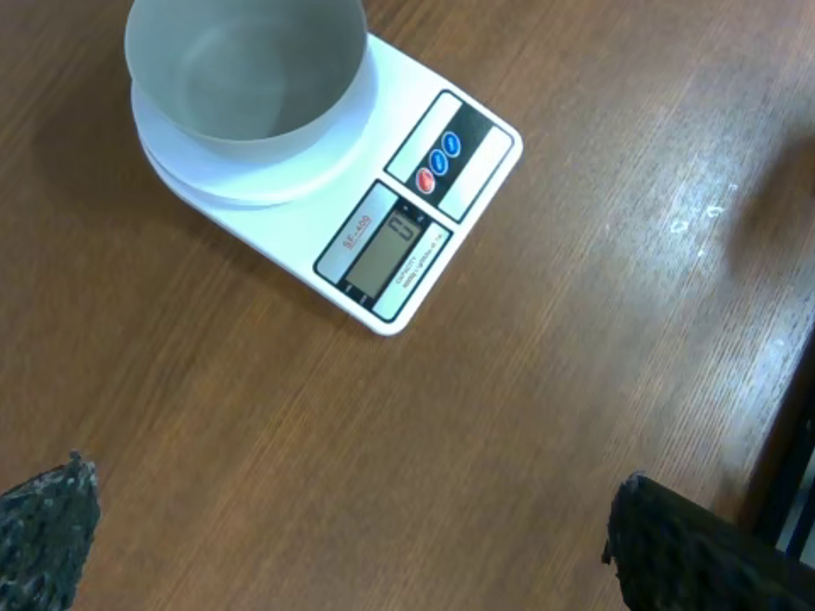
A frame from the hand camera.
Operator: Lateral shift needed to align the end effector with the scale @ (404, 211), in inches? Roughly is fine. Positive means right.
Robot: 1
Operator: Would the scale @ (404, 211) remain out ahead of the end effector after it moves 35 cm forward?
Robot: No.
